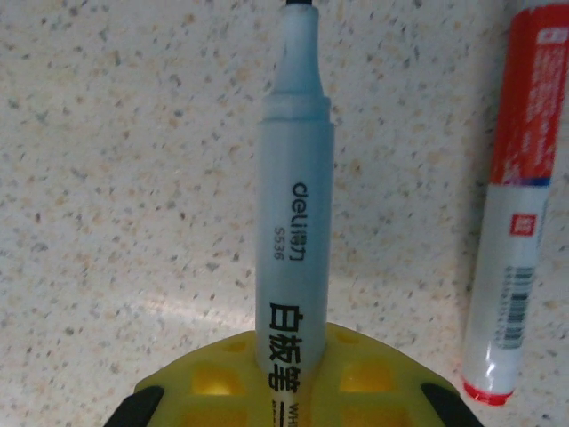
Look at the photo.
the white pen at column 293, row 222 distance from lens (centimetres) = 6.1
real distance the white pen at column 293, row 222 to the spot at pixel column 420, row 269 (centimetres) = 7.3
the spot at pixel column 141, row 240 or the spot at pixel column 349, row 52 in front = spot at pixel column 349, row 52
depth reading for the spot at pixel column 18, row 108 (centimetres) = 12.6
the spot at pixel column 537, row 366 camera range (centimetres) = 11.7
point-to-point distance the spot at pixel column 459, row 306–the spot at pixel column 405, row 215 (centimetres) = 3.7
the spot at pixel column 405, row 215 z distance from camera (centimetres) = 11.3
